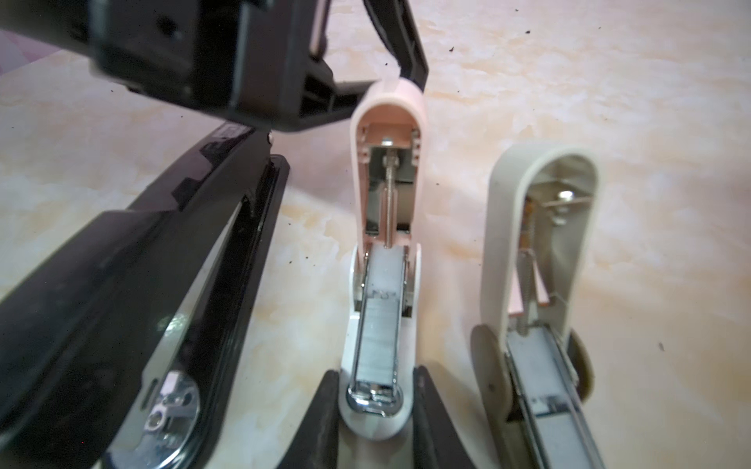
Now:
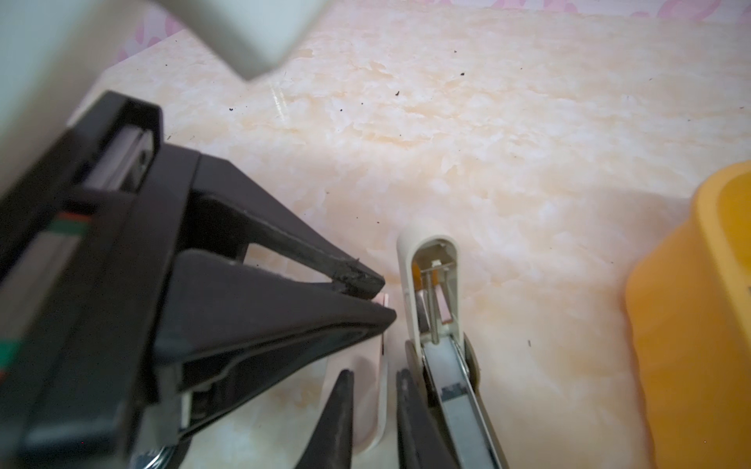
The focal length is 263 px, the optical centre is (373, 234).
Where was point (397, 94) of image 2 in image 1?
[451, 50]
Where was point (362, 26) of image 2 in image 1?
out of view
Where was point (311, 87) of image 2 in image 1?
[351, 41]
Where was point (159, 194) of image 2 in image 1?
moved
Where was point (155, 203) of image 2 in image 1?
moved
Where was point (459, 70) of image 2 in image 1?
[523, 28]
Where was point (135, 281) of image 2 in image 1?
moved
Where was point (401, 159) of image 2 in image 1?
[461, 116]
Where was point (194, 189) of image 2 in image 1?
moved
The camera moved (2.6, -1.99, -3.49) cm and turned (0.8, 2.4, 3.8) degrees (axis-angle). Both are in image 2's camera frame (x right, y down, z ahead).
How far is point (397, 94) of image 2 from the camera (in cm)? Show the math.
In image 1: (451, 50)
Lens distortion: small, but non-square pixels can throw off triangulation
Depth ≈ 28.7 cm
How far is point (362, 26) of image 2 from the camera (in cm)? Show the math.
In image 1: out of view, so can't triangulate
Depth ≈ 40.3 cm
